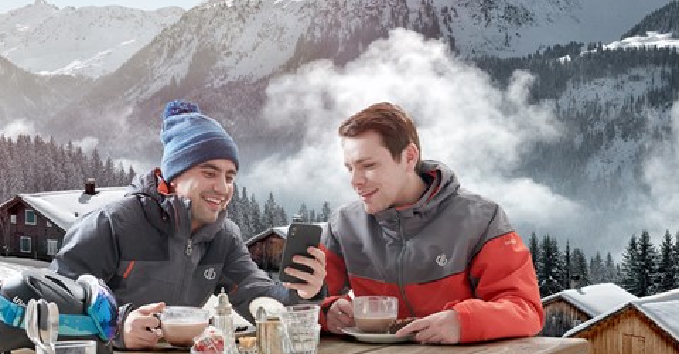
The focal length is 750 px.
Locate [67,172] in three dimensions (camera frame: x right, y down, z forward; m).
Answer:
(-19.43, -0.36, 53.80)

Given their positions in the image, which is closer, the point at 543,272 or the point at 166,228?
the point at 166,228

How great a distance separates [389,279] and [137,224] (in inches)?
36.3

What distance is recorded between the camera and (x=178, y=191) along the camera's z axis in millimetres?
2836

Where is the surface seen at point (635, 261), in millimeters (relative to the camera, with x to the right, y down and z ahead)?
(18703, 5304, 47181)

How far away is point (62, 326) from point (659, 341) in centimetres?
2305

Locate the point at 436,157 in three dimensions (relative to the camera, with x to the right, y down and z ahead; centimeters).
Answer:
(38, -7, 289)

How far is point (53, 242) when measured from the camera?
35.2m

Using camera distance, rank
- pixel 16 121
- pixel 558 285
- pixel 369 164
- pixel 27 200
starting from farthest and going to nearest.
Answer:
pixel 16 121, pixel 558 285, pixel 27 200, pixel 369 164

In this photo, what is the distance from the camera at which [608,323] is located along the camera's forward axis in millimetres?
22664

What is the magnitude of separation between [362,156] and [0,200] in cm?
4991

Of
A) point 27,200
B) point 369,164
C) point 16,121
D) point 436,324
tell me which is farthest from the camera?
point 16,121

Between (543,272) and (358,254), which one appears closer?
(358,254)

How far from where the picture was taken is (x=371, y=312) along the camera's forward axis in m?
2.34

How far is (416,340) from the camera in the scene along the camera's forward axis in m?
2.27

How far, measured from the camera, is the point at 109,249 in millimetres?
2627

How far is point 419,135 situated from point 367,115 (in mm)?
221

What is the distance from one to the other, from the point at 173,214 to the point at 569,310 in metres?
26.8

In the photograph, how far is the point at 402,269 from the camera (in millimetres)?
2659

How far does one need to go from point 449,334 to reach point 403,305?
49cm

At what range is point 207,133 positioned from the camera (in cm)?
286

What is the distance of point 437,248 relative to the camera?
2604 mm
